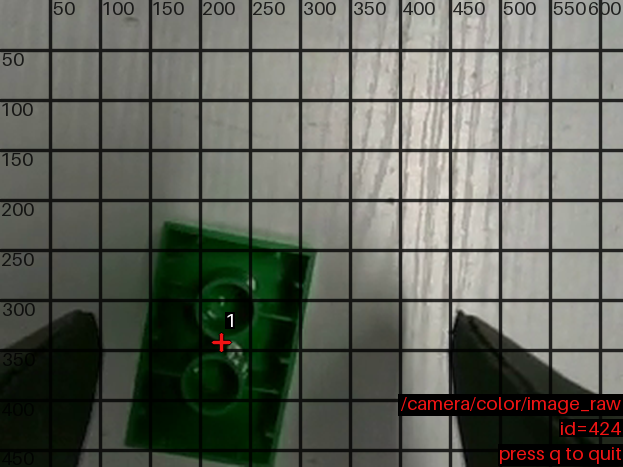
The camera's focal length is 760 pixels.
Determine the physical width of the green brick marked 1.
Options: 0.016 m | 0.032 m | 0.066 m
0.032 m
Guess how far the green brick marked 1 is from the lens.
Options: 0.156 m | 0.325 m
0.156 m
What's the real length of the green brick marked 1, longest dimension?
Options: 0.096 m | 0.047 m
0.047 m
